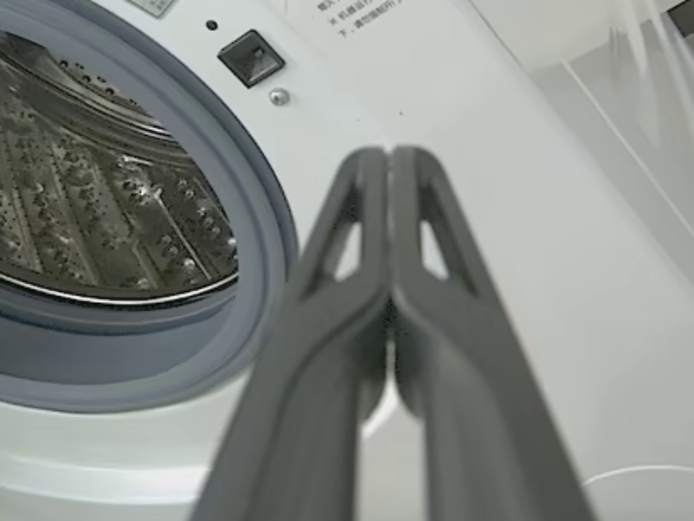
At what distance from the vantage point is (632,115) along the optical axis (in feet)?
1.541

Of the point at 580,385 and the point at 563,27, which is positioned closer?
the point at 563,27

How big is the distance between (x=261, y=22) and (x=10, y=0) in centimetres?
11.1

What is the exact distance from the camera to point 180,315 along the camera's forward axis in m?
0.613

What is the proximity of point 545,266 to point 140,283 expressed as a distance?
50.0 centimetres

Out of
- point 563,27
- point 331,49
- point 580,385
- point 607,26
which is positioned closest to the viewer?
point 331,49

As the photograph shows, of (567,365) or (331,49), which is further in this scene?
(567,365)

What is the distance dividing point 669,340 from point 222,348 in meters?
0.255

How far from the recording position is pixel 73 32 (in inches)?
14.24

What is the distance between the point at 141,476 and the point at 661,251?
41.6 cm

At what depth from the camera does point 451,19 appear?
1.019 feet

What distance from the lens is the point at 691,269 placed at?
0.421 m

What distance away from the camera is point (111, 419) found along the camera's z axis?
60.0 cm

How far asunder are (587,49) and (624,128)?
0.050 meters

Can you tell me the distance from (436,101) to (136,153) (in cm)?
63.0

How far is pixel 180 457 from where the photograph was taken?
619 mm

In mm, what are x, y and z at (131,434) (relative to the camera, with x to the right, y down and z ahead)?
(-149, 118, 608)

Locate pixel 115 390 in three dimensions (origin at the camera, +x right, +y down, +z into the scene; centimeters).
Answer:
(-15.3, 8.4, 57.3)

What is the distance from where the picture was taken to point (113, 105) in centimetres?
91.0

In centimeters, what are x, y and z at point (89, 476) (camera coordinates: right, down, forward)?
(-18.8, 15.5, 64.5)

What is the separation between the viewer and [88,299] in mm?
653

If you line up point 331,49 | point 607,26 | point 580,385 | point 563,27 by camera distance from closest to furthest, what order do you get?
point 331,49 < point 563,27 < point 580,385 < point 607,26
